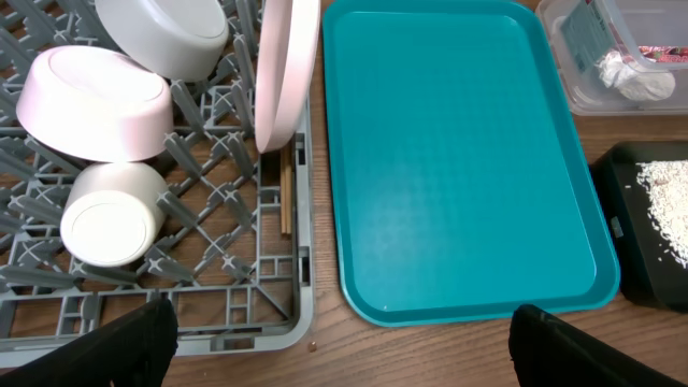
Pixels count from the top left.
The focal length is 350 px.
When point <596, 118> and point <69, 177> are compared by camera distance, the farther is point <596, 118>.
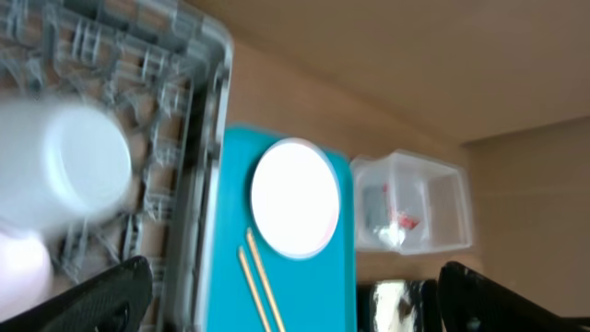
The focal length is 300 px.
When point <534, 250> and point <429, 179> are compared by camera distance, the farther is point <534, 250>.
